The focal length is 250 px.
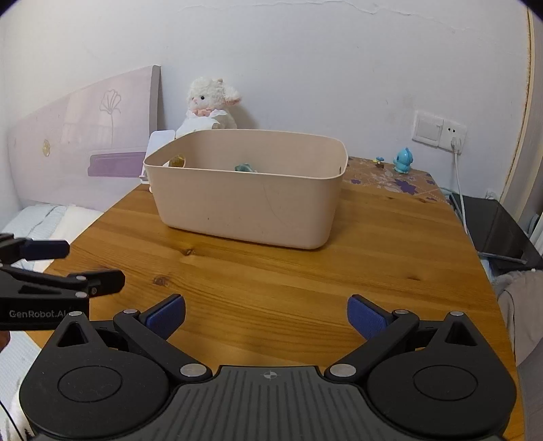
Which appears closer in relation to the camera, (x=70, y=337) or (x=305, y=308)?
(x=70, y=337)

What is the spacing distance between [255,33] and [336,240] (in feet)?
1.980

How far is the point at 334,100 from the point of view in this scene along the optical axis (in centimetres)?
60.8

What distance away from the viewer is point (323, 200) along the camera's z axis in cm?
29.8

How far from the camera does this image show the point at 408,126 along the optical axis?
589mm

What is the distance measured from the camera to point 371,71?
527mm

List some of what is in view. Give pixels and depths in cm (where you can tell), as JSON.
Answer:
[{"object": "green scrunchie", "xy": [246, 167]}, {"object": "wall socket", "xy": [438, 130], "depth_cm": 56.1}, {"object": "small blue figurine", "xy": [401, 161], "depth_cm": 59.7}]

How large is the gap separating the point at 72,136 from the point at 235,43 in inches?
30.60

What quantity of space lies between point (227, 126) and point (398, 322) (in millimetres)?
668

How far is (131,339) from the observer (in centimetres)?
6.8

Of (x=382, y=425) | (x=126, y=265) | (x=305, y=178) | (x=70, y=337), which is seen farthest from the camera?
(x=126, y=265)

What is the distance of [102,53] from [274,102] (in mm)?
727

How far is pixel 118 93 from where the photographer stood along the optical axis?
0.655 m

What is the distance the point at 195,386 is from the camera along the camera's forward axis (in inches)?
1.97

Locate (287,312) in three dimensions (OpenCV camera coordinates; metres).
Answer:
(0.019, 0.084, 0.279)

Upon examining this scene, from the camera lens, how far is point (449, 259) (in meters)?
0.346

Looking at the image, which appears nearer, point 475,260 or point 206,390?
point 206,390

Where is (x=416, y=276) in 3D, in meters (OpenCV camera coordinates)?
(0.207, 0.056, 0.317)
